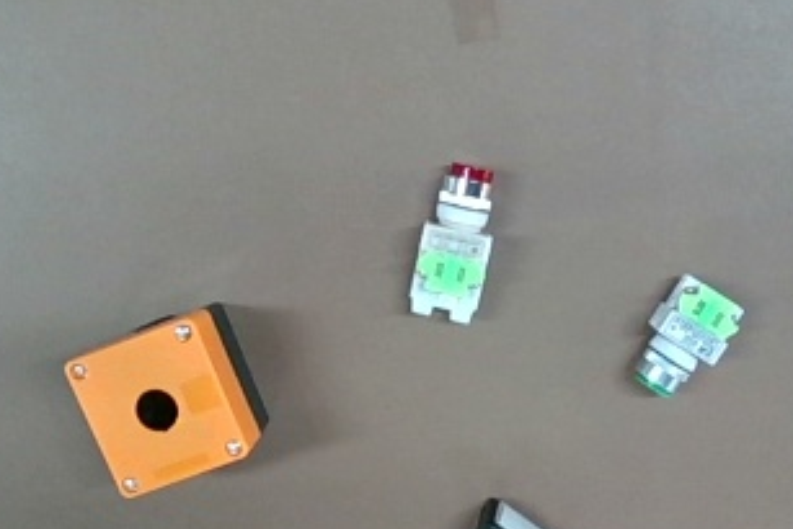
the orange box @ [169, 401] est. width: 8.6 centimetres.
